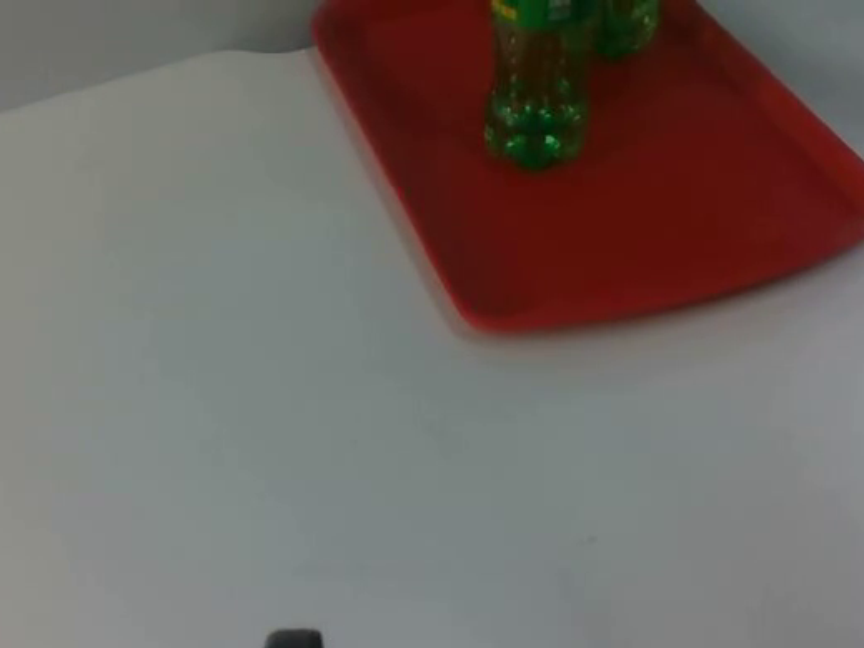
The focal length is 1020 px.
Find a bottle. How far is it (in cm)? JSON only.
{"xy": [541, 37], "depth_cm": 55.6}
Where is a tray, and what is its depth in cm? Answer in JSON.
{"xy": [708, 187], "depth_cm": 60.3}
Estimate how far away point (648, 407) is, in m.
0.505
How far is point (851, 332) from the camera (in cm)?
52.7
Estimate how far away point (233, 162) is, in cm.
65.6
